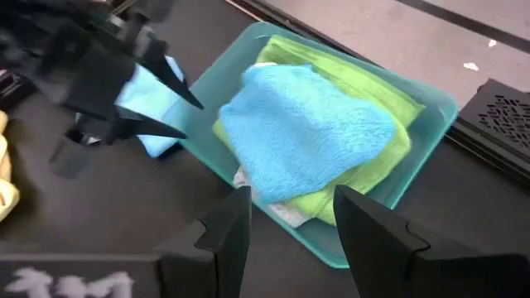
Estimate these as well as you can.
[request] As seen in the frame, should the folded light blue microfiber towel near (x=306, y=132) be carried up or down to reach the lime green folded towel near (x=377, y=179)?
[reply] Down
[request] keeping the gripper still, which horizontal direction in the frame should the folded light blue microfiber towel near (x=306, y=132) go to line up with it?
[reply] Left
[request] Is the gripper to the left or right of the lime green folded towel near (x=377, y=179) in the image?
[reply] Left
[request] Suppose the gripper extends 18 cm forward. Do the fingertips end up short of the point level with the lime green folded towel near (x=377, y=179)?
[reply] No
